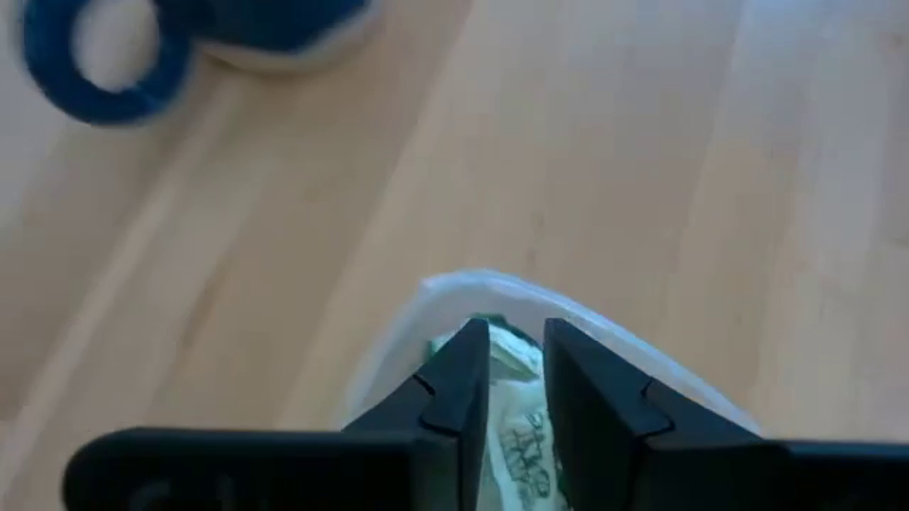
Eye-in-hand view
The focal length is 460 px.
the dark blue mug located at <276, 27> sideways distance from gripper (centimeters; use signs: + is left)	+9
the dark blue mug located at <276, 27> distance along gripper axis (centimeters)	12
